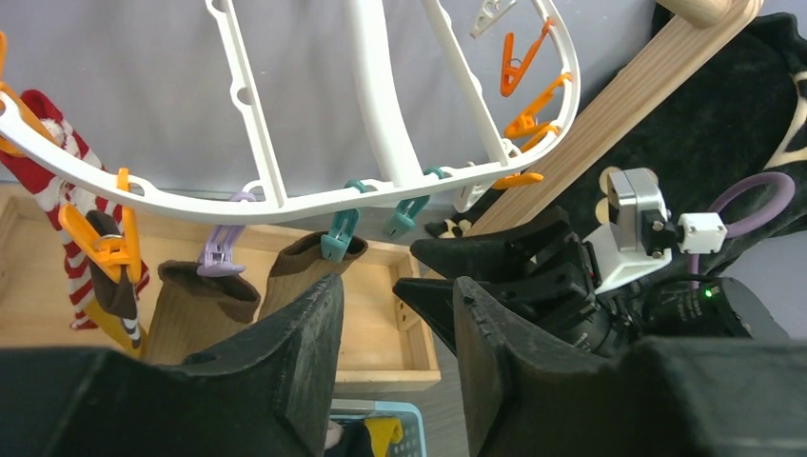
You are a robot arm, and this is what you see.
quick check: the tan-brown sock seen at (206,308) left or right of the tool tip left
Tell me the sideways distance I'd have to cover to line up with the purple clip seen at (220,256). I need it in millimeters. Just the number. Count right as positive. -106
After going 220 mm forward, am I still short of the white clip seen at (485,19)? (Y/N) Y
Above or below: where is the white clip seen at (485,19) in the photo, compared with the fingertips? above
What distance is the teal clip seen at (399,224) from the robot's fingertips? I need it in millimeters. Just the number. 145
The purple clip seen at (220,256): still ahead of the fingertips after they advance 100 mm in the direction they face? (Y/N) N
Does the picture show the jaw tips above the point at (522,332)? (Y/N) Y
